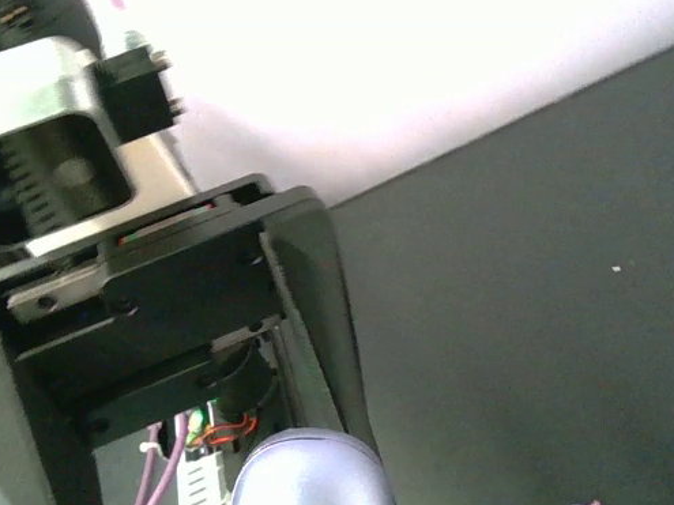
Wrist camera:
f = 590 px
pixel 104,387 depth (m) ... 0.182
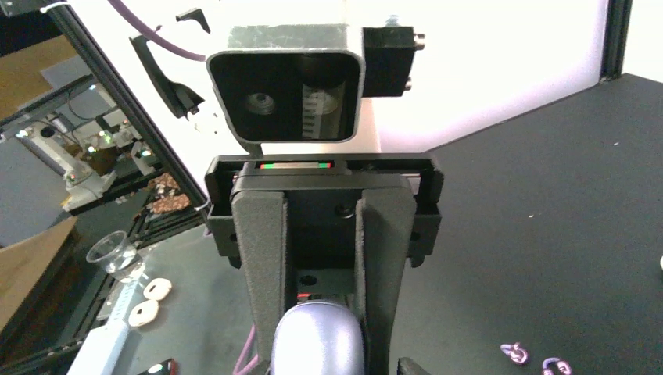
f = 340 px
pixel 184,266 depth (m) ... 0.740
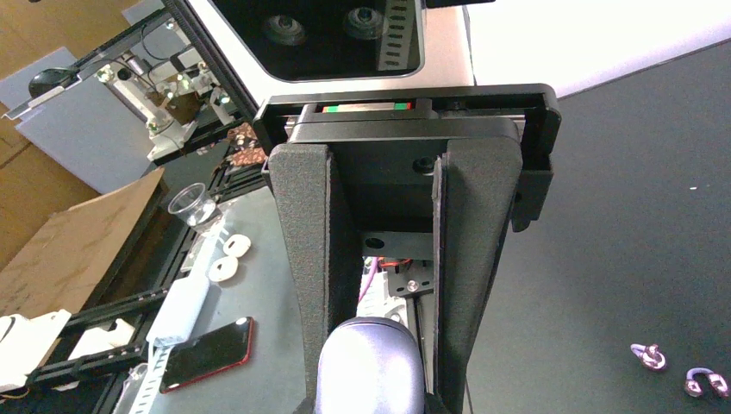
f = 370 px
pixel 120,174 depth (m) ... 3.199
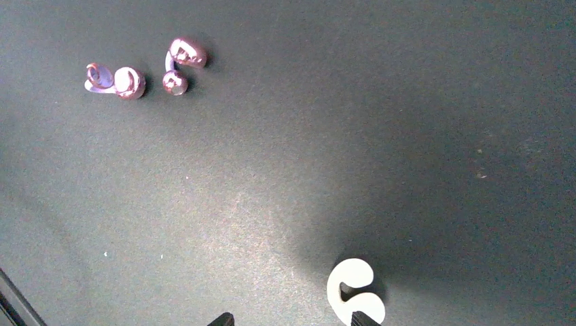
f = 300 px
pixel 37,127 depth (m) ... 0.195
